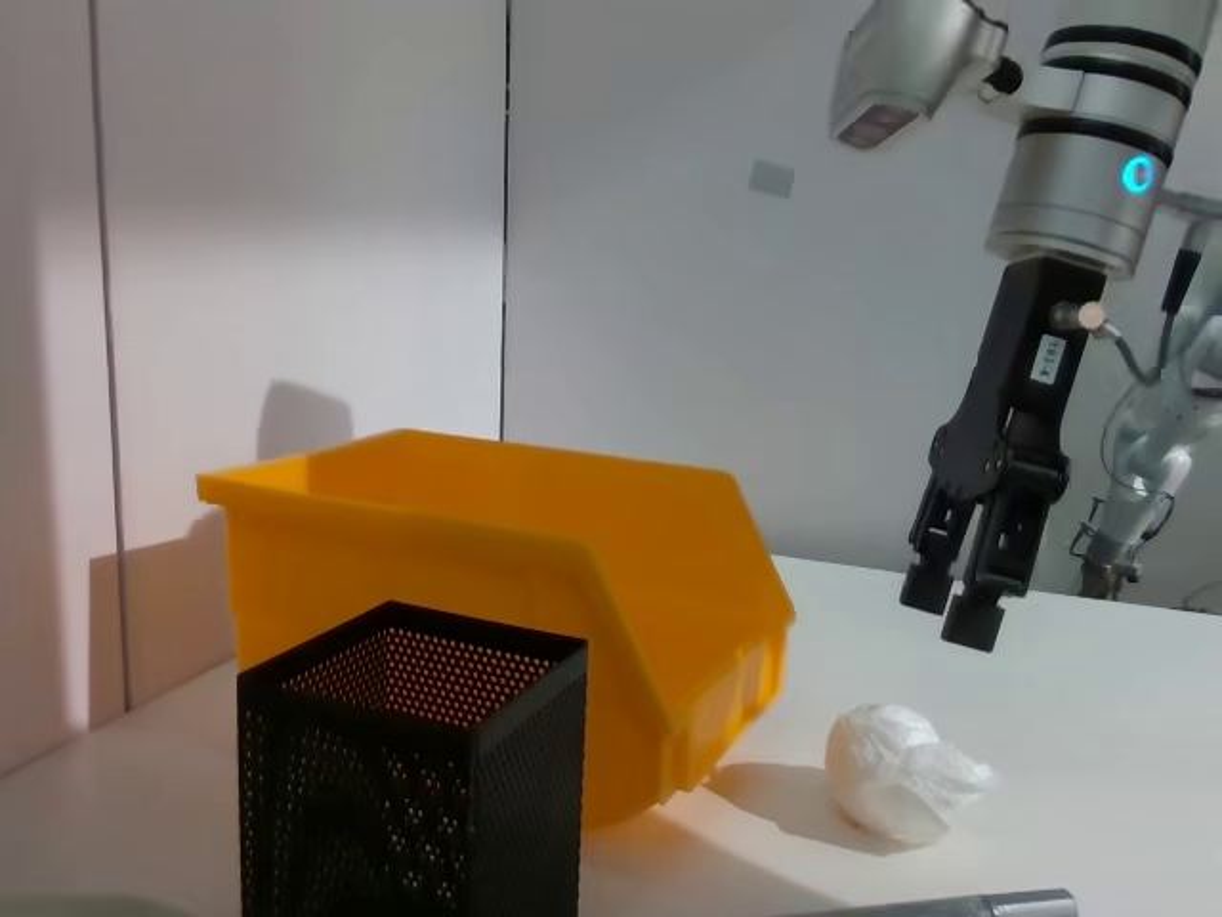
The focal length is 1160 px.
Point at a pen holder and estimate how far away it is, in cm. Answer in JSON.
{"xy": [413, 740], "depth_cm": 28.6}
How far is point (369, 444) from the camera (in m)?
0.570
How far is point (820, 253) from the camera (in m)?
0.803
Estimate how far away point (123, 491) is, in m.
0.521
